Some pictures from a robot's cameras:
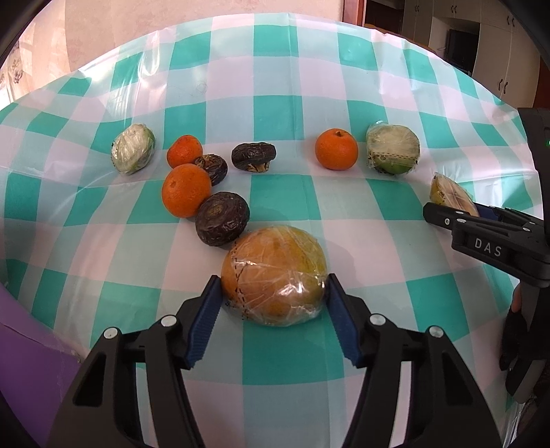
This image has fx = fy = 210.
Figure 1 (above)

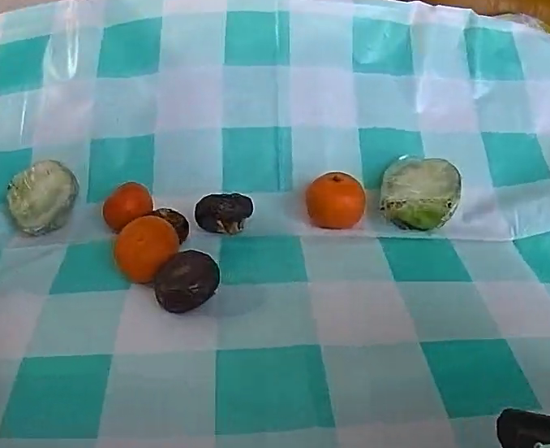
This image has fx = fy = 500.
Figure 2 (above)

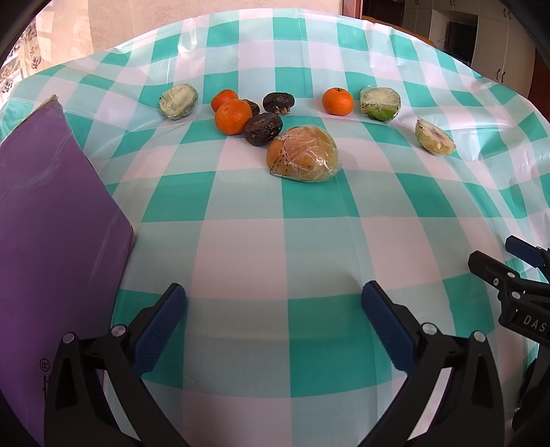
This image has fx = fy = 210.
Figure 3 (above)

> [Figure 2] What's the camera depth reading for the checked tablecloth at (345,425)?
21.8 cm
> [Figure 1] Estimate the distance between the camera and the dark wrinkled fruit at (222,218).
13.0 cm
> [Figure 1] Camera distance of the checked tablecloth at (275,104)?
21.4 cm
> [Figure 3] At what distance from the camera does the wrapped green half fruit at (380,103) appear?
22.8 cm
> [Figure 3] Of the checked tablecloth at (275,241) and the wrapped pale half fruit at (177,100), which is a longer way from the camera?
The wrapped pale half fruit
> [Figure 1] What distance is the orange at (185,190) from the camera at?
14.0 cm
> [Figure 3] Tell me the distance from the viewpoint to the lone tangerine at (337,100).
23.4 cm
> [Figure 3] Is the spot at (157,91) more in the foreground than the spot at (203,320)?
No
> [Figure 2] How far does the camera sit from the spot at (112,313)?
28.9 cm
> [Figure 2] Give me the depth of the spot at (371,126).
42.4 cm
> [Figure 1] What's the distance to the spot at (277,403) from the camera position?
8.4 cm
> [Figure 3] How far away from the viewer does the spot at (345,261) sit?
12.7 cm
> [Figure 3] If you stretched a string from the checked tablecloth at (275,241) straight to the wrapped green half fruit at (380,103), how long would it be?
24.5 cm
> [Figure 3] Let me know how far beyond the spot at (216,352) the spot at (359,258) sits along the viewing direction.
3.2 cm
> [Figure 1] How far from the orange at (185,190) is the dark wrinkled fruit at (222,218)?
3.8 cm
